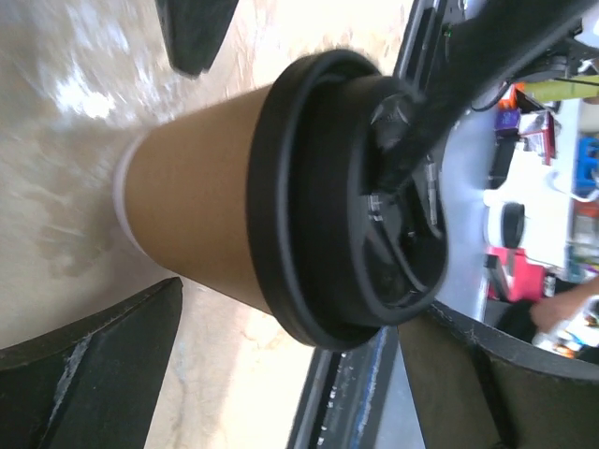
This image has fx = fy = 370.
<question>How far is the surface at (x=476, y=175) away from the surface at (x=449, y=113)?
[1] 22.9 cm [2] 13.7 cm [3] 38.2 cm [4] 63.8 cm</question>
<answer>4</answer>
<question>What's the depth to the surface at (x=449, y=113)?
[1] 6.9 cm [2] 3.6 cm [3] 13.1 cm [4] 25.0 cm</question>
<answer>1</answer>
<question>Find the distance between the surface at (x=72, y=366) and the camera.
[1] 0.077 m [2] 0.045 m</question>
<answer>1</answer>
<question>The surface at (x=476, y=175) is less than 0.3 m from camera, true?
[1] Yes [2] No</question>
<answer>2</answer>
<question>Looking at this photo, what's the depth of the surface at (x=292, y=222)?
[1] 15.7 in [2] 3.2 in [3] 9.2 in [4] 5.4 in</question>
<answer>2</answer>
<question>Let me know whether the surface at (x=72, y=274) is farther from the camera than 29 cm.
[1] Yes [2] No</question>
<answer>2</answer>
